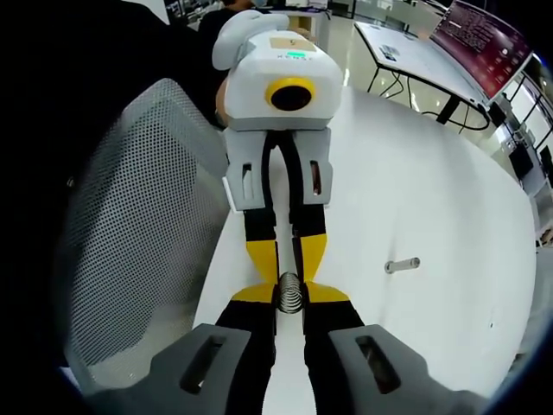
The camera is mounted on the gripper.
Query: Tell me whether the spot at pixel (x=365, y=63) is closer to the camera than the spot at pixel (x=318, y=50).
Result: No.
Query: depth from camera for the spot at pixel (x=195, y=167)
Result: About 8.3 inches.
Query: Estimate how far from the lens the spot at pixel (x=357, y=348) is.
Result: About 1.7 inches.
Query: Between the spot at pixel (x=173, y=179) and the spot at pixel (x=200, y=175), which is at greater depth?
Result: The spot at pixel (x=200, y=175).
